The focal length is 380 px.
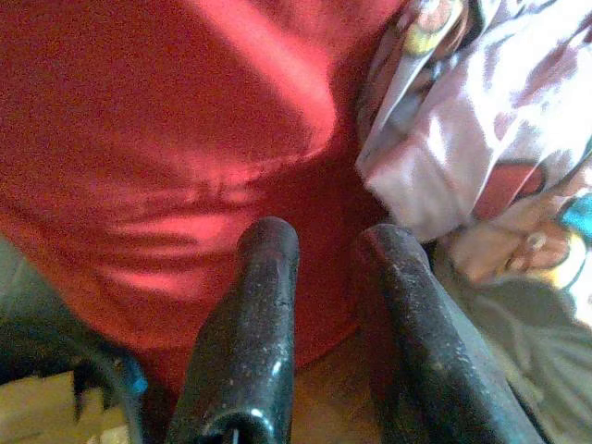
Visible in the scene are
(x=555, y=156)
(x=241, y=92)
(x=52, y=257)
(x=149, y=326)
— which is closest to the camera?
(x=241, y=92)

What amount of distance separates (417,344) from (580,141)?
293mm

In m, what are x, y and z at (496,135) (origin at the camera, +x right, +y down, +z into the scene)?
(0.143, -0.062, 0.262)

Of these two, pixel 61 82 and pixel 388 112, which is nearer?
pixel 61 82

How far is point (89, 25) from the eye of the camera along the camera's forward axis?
0.118m

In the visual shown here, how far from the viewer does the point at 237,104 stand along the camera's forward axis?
0.597 feet

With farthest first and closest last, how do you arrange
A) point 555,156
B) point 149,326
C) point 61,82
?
point 149,326 > point 555,156 > point 61,82

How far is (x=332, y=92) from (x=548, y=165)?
0.165 m

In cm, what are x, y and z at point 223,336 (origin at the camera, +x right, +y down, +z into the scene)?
(-1.2, 1.8, 6.1)

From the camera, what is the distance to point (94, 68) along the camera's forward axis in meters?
0.130

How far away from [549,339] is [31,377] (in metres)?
0.525

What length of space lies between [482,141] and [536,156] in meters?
0.042

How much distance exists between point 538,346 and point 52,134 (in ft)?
1.239

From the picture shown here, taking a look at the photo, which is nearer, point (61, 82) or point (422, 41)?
point (61, 82)

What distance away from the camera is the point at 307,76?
0.691 ft

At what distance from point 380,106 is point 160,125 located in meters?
0.168

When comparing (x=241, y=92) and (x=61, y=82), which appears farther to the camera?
(x=241, y=92)

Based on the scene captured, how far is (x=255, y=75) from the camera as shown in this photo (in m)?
0.176

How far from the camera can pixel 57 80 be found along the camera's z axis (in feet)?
0.422

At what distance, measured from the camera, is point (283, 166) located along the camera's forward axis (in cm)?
25.6

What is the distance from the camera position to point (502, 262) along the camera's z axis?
26.7 centimetres

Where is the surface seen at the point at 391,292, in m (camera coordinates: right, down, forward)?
(0.018, 0.013, 0.069)

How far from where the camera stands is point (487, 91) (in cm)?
27.1
